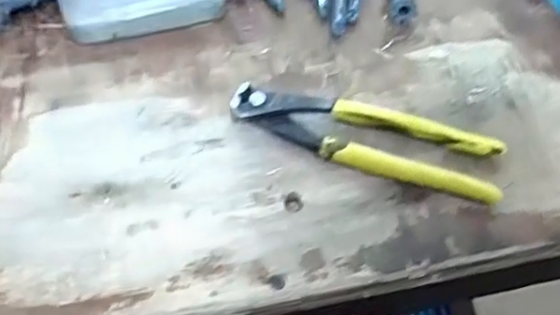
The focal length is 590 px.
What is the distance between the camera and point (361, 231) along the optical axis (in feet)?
1.068

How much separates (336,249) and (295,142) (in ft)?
0.256

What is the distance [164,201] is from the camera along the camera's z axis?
33.5cm

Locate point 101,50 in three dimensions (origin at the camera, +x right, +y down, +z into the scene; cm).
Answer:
(-12.4, -7.5, 41.2)

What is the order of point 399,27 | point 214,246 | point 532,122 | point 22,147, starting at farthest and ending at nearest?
point 399,27 > point 532,122 > point 22,147 > point 214,246

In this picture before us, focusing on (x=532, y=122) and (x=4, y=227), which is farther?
(x=532, y=122)

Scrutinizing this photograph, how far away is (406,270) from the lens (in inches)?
12.23

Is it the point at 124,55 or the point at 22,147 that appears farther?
the point at 124,55

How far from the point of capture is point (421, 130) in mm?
369

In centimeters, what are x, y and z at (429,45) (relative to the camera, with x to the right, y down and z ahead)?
(11.0, -8.2, 43.5)

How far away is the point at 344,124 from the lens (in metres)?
0.373

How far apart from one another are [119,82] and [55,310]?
164mm

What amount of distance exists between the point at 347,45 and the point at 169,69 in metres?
0.130

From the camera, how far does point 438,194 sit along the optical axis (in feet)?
1.118

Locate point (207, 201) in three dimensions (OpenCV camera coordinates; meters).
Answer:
(-0.041, 0.025, 0.336)

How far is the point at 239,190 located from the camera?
341mm

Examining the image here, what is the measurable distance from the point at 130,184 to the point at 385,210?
0.482 ft

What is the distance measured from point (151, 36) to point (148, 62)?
2.7cm

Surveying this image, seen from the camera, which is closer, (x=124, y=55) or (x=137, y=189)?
(x=137, y=189)

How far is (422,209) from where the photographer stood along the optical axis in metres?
0.335

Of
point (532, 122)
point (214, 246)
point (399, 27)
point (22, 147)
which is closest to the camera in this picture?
point (214, 246)

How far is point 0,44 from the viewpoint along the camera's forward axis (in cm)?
41.2

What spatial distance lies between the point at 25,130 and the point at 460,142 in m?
0.267
